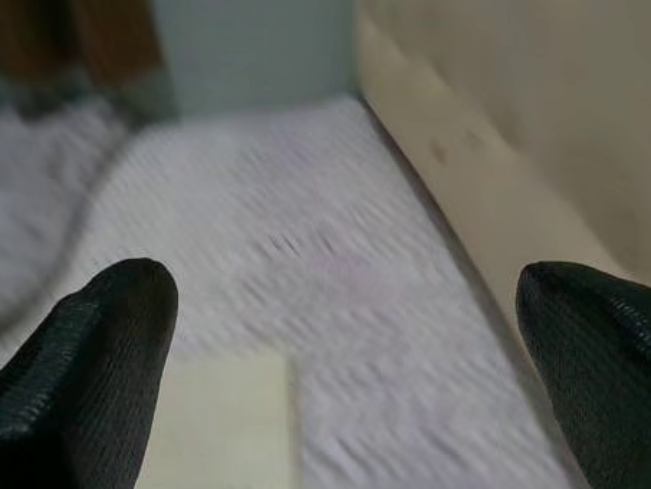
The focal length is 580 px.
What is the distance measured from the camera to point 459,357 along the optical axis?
0.45 metres

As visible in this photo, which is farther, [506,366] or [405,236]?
[405,236]

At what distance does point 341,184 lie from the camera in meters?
0.72

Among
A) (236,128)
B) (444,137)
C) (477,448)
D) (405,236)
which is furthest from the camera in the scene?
(236,128)

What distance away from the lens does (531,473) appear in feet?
1.20

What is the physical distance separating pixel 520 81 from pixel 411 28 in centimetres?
24.1

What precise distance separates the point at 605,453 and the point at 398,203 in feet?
1.94

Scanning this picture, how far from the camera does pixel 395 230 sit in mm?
615

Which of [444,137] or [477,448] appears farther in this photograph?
[444,137]

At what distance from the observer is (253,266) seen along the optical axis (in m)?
0.58

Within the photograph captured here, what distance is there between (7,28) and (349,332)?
74.3 centimetres

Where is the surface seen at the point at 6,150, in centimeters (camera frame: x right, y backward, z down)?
(-46.6, -83.0, -13.7)

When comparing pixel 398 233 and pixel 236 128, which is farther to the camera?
pixel 236 128

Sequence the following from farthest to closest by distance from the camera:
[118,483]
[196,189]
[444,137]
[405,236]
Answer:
[196,189], [405,236], [444,137], [118,483]

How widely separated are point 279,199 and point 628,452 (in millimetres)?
638

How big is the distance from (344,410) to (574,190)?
21.2cm

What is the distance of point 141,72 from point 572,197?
0.83 m

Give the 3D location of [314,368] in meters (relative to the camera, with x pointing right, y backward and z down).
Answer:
(-0.010, -0.447, 0.096)

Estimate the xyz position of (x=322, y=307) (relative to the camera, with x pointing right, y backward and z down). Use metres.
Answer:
(-0.003, -0.511, 0.055)

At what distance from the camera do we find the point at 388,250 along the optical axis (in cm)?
58.1

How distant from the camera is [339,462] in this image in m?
0.38

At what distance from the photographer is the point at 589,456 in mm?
82

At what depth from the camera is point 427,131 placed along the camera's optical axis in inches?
21.29
